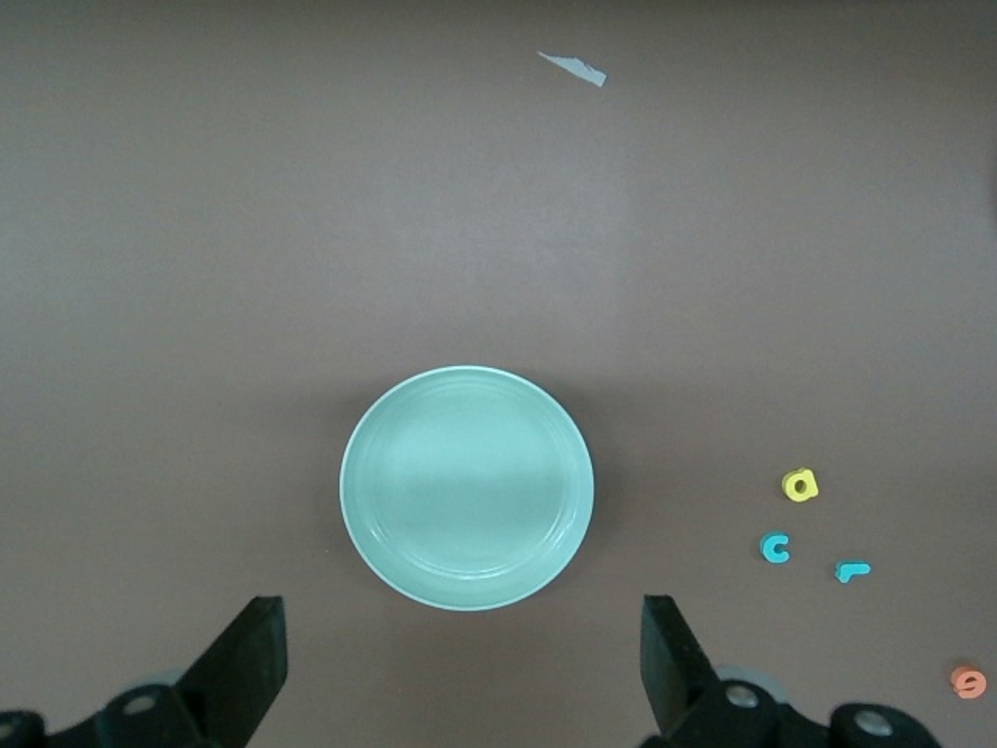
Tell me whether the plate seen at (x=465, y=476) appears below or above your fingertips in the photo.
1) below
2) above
2)
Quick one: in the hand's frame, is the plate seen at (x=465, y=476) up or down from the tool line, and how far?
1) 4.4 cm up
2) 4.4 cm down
2)
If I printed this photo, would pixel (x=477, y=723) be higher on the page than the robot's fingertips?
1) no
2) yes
1)
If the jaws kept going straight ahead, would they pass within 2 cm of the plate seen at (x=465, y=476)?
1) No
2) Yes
1)
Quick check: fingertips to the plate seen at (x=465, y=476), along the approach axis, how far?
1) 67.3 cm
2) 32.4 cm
2)
